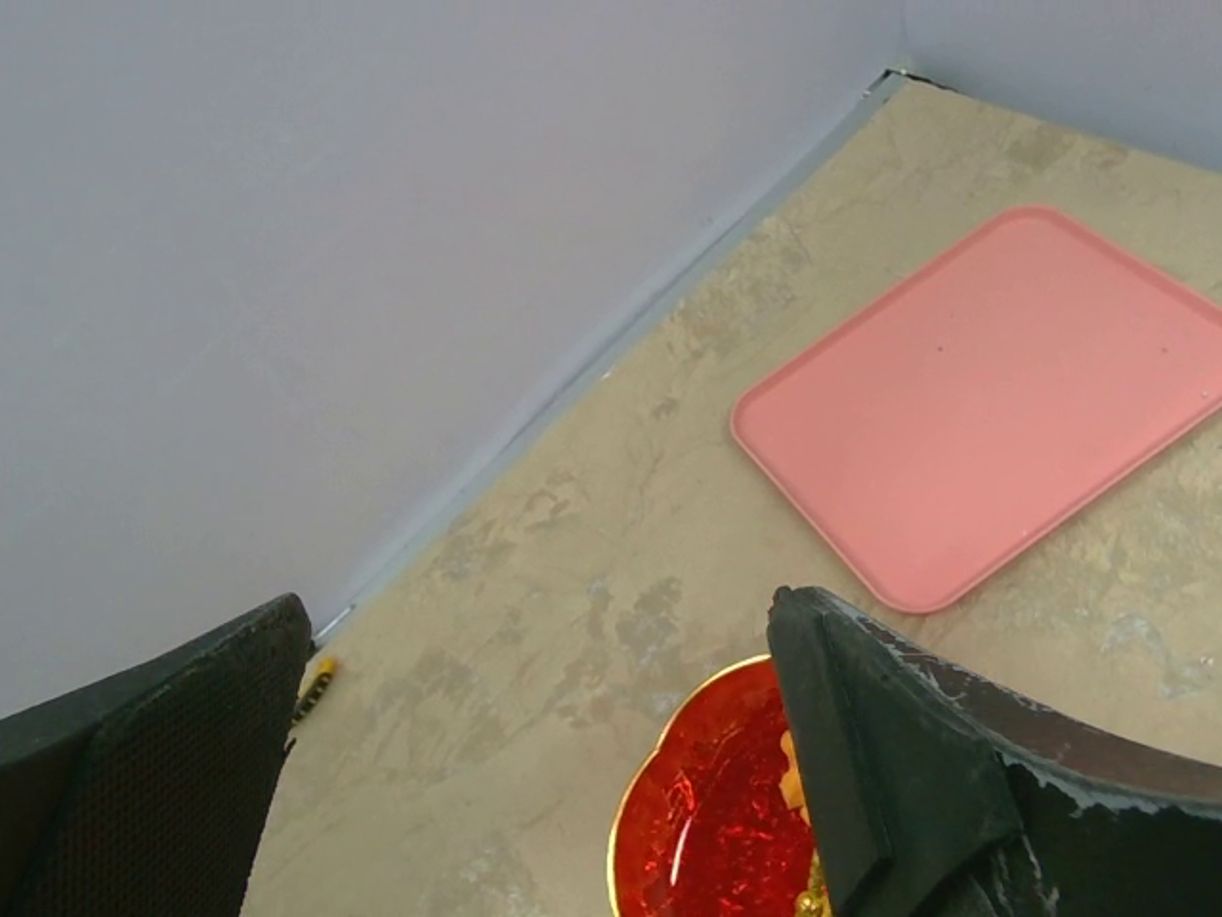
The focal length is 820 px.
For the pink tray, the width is thirty-one centimetres.
